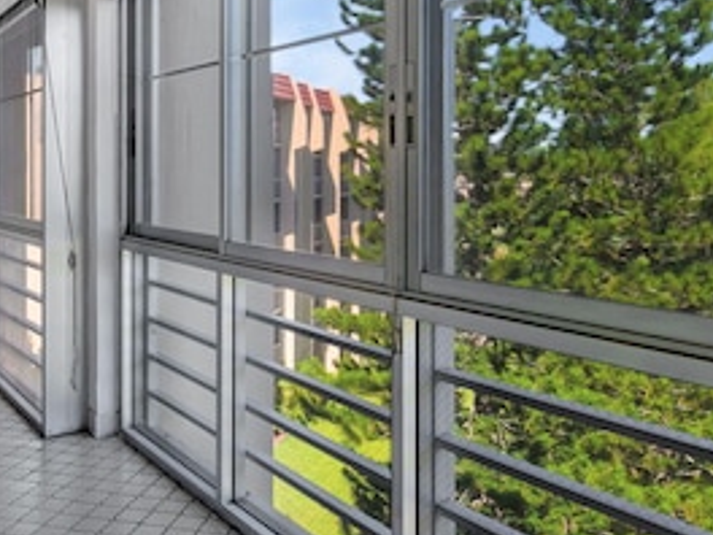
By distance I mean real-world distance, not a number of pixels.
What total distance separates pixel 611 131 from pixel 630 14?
0.77 feet

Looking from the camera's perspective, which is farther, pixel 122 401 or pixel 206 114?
pixel 122 401

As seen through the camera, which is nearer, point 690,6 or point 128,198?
point 690,6

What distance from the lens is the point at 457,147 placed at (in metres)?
2.03

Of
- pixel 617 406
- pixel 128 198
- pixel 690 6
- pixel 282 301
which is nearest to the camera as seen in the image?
pixel 690 6

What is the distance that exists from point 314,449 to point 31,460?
4.65 ft

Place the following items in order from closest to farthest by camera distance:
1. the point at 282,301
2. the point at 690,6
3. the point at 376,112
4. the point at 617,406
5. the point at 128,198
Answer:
the point at 690,6 → the point at 617,406 → the point at 376,112 → the point at 282,301 → the point at 128,198

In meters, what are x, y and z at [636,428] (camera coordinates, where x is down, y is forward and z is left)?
(0.31, 1.72, -0.55)

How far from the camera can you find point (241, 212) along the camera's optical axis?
293cm

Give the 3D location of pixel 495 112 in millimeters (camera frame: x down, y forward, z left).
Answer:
(-374, 1964, -325)

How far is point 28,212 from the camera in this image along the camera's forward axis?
168 inches

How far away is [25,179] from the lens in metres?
4.31

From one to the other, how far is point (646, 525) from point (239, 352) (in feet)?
5.55

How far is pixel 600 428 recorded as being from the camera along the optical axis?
1.78 metres

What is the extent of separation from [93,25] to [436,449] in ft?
8.18

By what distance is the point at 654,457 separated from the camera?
186cm

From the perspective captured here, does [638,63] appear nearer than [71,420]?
Yes

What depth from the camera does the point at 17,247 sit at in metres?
4.80

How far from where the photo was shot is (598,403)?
1.94 metres

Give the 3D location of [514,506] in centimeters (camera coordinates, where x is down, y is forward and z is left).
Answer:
(61, 226, -40)

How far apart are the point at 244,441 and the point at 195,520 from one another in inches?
12.3

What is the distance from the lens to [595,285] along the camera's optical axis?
1.79 meters

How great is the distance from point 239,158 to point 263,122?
0.18 m
